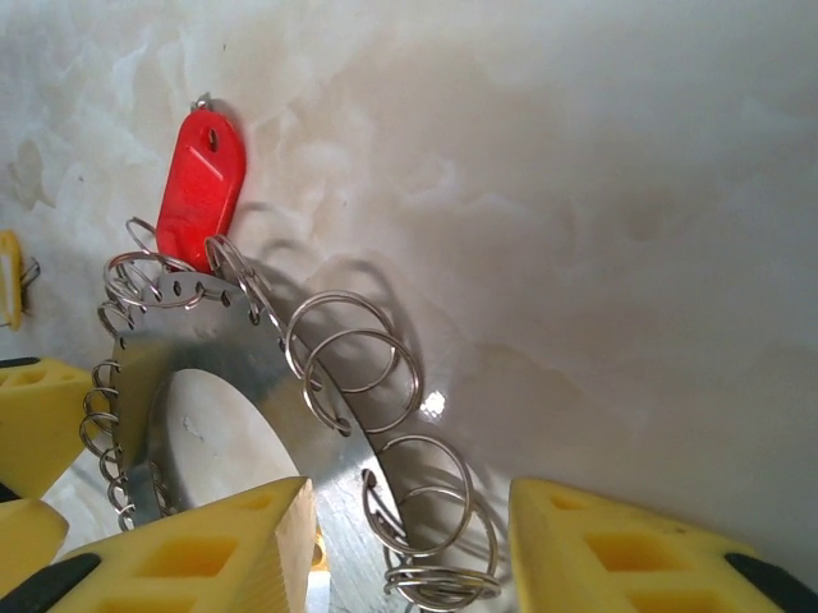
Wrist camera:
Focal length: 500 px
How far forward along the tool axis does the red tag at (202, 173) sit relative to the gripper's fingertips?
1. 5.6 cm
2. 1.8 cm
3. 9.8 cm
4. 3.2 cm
1.
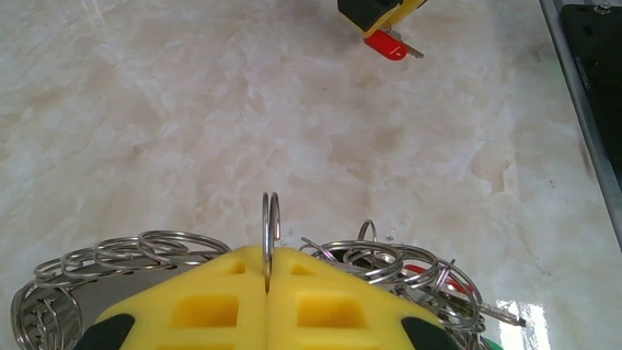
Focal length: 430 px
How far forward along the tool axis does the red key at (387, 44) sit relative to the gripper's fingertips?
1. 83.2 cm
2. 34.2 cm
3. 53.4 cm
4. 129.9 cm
2.
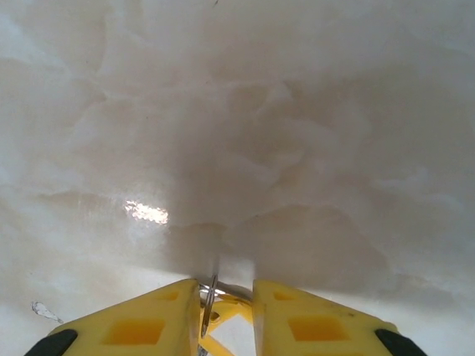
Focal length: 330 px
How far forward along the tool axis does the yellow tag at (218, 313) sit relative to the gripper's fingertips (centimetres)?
0.6 cm
